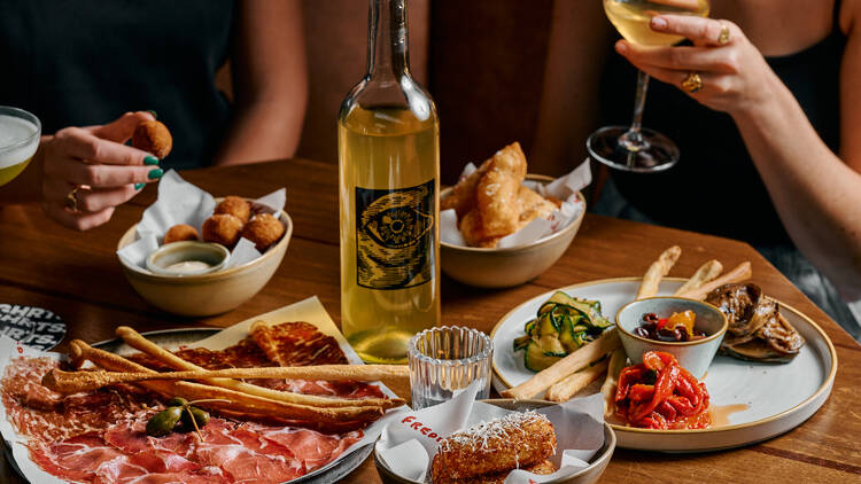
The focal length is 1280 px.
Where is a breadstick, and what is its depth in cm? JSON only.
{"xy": [269, 372], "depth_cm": 91.2}
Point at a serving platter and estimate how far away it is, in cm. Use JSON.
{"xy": [726, 377], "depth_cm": 95.9}
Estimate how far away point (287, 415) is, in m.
0.898
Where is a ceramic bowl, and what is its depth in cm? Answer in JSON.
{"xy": [207, 283], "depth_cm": 100.6}
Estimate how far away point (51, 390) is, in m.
0.918
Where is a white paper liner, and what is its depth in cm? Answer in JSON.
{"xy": [189, 213], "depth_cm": 110.6}
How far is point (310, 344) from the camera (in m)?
0.991
